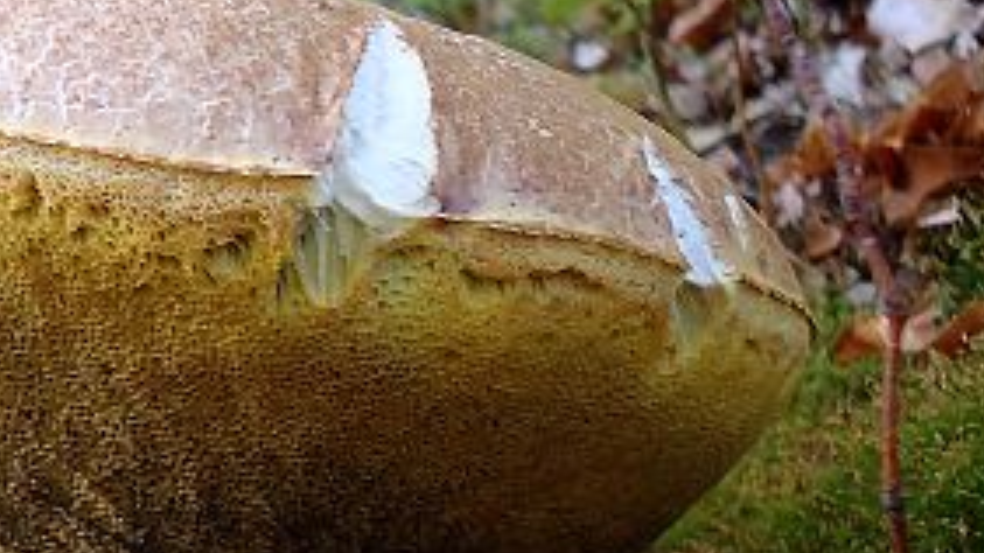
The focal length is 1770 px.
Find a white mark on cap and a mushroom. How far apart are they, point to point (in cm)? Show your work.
White mark on cap: at (372, 166), depth ≈ 19.2 cm
Mushroom: at (180, 404), depth ≈ 20.8 cm
Difference across the image ≈ 3.3 cm
Depth difference = 20.8 - 19.2 = 1.6 cm
Total distance = √(difference across the image² + depth difference²) = √(3.3² + 1.6²) = 3.7 cm
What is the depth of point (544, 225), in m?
0.20
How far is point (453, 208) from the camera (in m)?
0.19
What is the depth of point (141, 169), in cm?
18.4
